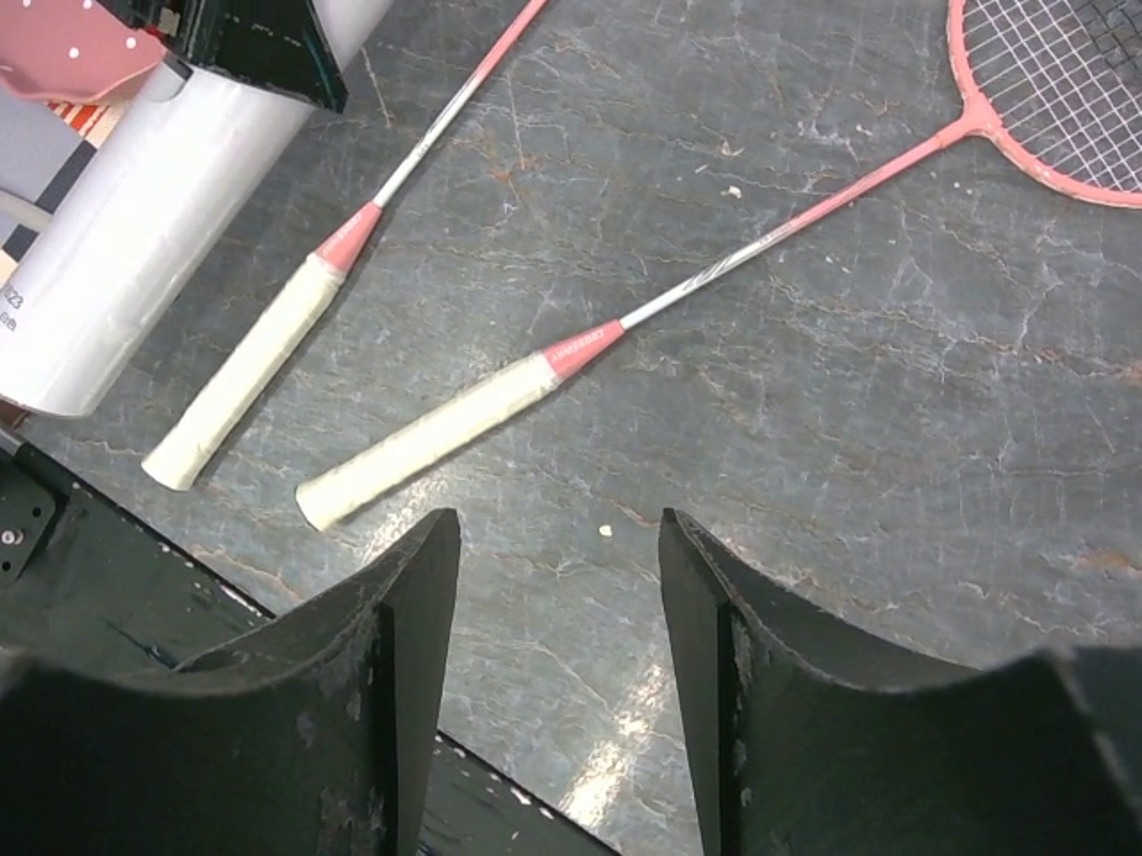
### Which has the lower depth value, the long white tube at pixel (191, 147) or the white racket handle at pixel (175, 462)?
long white tube

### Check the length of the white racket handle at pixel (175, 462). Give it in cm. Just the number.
16.5

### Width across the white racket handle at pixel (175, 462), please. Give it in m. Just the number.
0.025

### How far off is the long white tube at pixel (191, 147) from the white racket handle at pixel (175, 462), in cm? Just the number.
19.6

